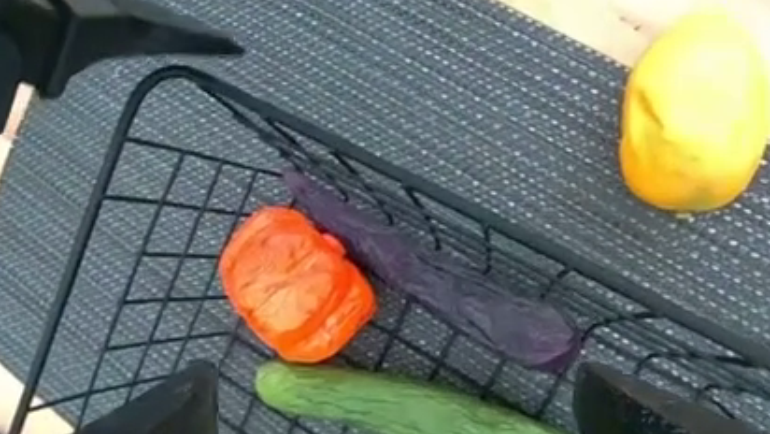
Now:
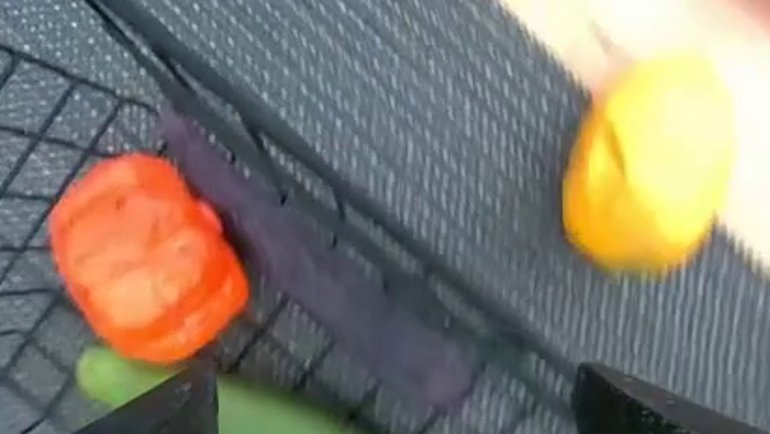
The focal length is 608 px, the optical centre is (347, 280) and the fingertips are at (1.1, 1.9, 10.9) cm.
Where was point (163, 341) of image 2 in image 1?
[312, 339]
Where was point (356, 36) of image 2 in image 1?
[423, 80]
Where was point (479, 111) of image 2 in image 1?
[537, 111]
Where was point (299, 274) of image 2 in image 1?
[410, 273]
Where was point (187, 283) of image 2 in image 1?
[322, 292]
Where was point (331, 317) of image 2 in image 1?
[443, 304]
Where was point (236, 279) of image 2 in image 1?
[361, 287]
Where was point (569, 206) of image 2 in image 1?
[625, 166]
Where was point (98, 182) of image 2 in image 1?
[247, 231]
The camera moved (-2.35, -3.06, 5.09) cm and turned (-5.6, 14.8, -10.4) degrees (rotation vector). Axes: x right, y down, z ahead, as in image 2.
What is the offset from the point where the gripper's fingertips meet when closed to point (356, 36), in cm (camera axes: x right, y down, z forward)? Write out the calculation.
In image 1: (423, 80)
Lens distortion: small
Without the rotation = (423, 80) rotated by (5.6, -14.8, 10.4) degrees = (307, 17)
Disparity in x = 307 - 356 = -49 px
Pixels from centre = 307 - 347 = -40 px
Depth = (focal length * move right - pixels from centre * move ahead) / disparity = (608 * (-2.35) - (-40) * 5.09) / (-49) = (-1428.8 - (-203.6)) / (-49) = -1225.2 / (-49) = 25.0 cm
Right of the camera = (x - centre x) * depth / focal length = (356 - 347) * 25.0 / 608 = 0.4 cm
Down from the camera = (y - centre y) * depth / focal length = (36 - 280) * 25.0 / 608 = -10.0 cm
From the fingertips = (right, down, depth) - fingertips = (0.4, -10.0, 25.0) - (1.1, 1.9, 10.9) = (-0.7, -11.9, 14.1) cm
Between the fingers? no
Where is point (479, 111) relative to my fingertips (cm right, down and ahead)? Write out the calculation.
In image 1: (537, 111)
Lens distortion: small
Without the rotation = (537, 111) rotated by (5.6, -14.8, 10.4) degrees = (409, 78)
Disparity in x = 409 - 479 = -70 px
Pixels from centre = 409 - 347 = 62 px
Depth = (focal length * move right - pixels from centre * move ahead) / disparity = (608 * (-2.35) - 62 * 5.09) / (-70) = (-1428.8 - 315.58) / (-70) = -1744.38 / (-70) = 24.9 cm
Right of the camera = (x - centre x) * depth / focal length = (479 - 347) * 24.9 / 608 = 5.4 cm
Down from the camera = (y - centre y) * depth / focal length = (111 - 280) * 24.9 / 608 = -6.9 cm
From the fingertips = (right, down, depth) - fingertips = (5.4, -6.9, 24.9) - (1.1, 1.9, 10.9) = (4.3, -8.8, 14.0) cm
Between the fingers? no
